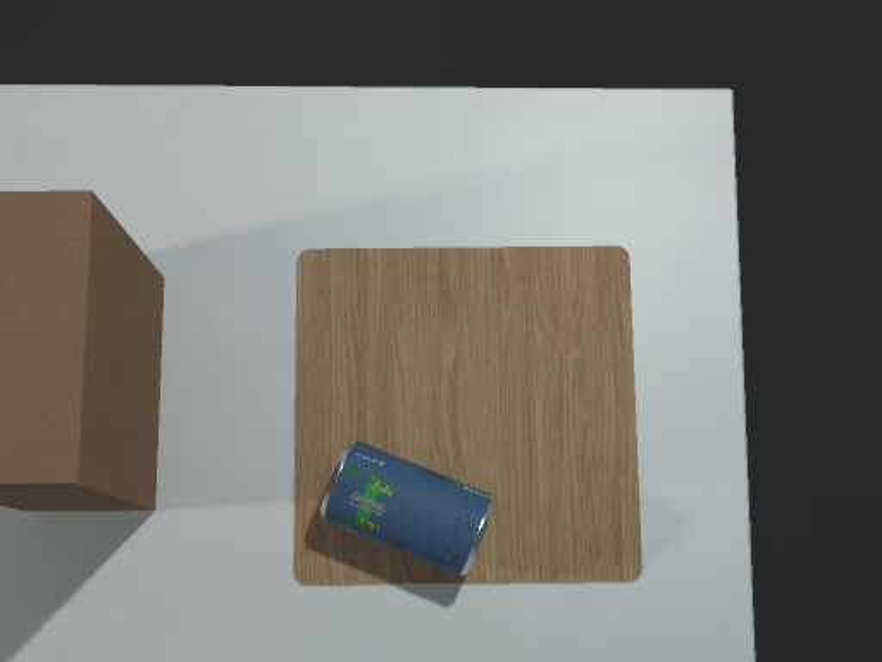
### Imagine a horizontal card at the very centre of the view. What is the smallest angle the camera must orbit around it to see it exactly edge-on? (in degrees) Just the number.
78

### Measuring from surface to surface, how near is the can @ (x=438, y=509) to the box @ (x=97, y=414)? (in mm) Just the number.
134

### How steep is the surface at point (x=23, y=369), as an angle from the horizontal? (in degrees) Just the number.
0

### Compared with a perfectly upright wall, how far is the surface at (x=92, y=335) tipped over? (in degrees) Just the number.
1

